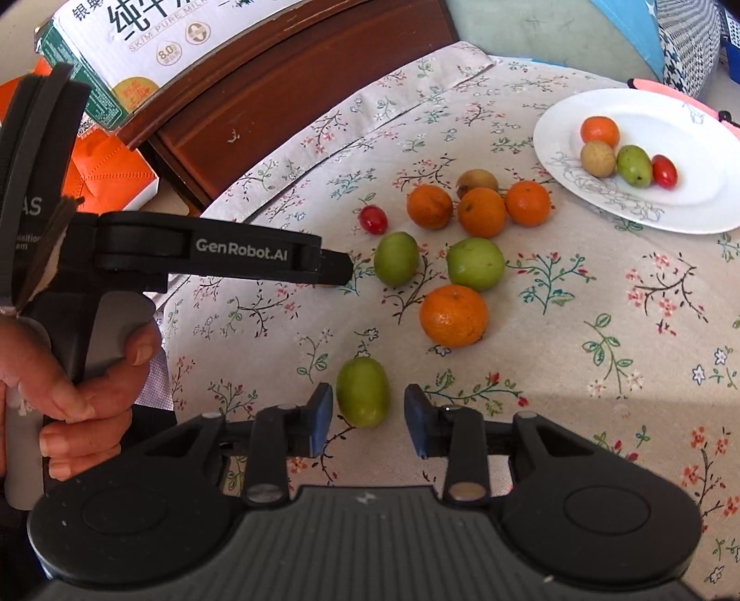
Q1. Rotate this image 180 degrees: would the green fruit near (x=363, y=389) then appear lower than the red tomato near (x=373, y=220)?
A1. no

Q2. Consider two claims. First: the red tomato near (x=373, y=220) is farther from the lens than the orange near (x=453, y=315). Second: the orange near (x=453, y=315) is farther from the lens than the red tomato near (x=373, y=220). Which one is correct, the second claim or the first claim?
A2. the first claim

